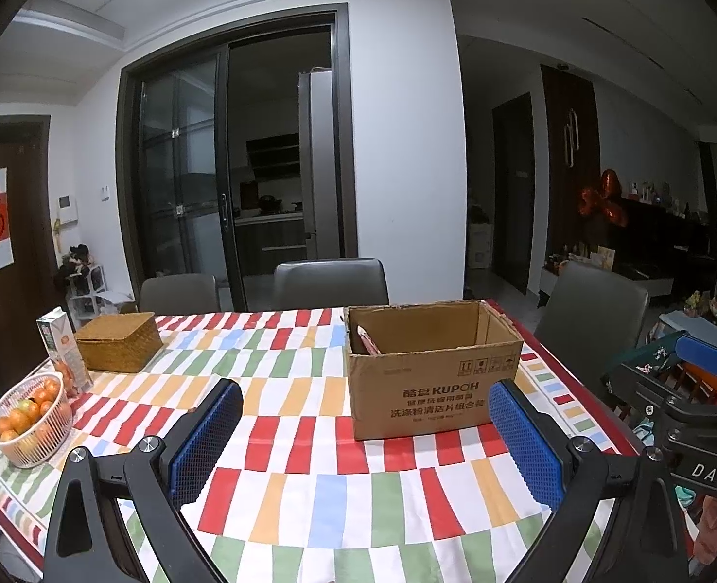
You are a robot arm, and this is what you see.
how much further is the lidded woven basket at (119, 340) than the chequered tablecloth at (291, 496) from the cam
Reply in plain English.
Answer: The additional distance from the camera to the lidded woven basket at (119, 340), beyond the chequered tablecloth at (291, 496), is 0.21 meters.
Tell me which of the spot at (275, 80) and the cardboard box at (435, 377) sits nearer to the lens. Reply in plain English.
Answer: The spot at (275, 80) and the cardboard box at (435, 377) differ in depth, and the closer of them is the cardboard box at (435, 377).
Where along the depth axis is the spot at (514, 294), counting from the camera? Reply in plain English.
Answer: The spot at (514, 294) appears at a camera distance of 2.85 meters.
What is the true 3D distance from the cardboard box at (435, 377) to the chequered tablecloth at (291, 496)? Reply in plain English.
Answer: The direct distance between the cardboard box at (435, 377) and the chequered tablecloth at (291, 496) works out to 0.24 meters.
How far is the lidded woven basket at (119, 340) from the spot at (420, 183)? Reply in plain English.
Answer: The direct distance between the lidded woven basket at (119, 340) and the spot at (420, 183) works out to 1.46 meters.
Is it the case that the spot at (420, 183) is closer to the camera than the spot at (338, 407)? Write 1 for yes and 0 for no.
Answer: 0
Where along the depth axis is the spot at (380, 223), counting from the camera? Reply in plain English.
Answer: The distance between the camera and the spot at (380, 223) comes out to 1.54 meters.
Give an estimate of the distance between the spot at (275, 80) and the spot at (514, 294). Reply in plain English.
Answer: Going straight from the spot at (275, 80) to the spot at (514, 294) covers 3.65 meters.
